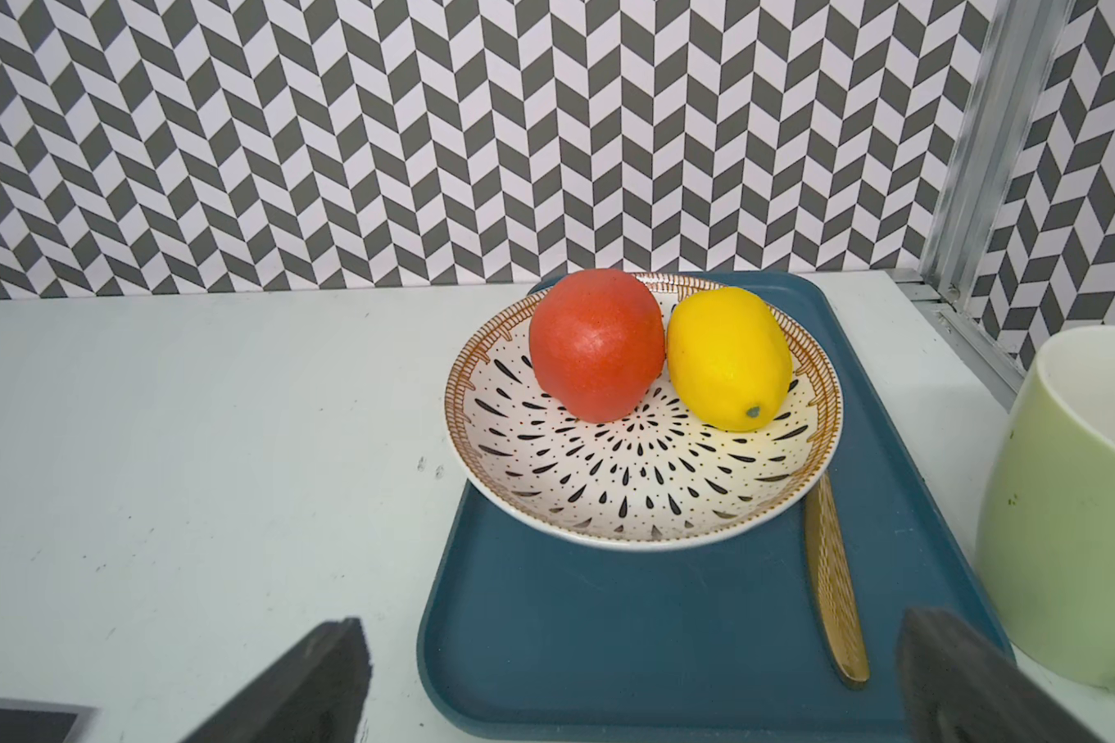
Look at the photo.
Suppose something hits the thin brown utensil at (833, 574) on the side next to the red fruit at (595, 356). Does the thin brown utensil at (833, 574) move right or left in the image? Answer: right
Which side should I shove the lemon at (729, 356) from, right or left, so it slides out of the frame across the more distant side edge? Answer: right
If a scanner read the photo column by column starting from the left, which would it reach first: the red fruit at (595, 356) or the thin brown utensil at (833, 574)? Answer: the red fruit
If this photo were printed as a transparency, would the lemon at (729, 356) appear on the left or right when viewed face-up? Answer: right
